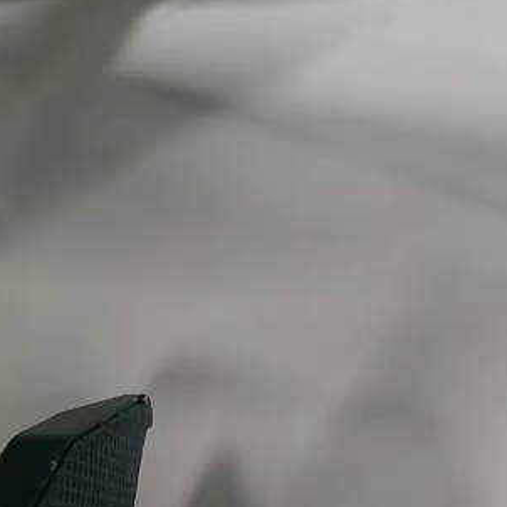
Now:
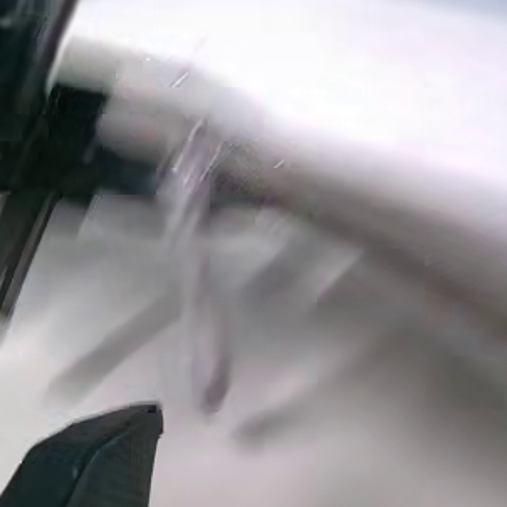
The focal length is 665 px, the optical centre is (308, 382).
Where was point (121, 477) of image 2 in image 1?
on the gripper
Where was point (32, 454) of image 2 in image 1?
on the gripper
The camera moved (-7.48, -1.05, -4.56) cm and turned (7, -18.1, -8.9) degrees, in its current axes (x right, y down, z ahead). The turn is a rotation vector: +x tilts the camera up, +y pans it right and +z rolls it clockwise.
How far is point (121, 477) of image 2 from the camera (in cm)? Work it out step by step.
Match in image 1: it moves with the camera, so can't triangulate
Depth ≈ 8.3 cm
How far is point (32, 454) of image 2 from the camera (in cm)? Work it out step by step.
Match in image 1: it moves with the camera, so can't triangulate
Depth ≈ 7.5 cm
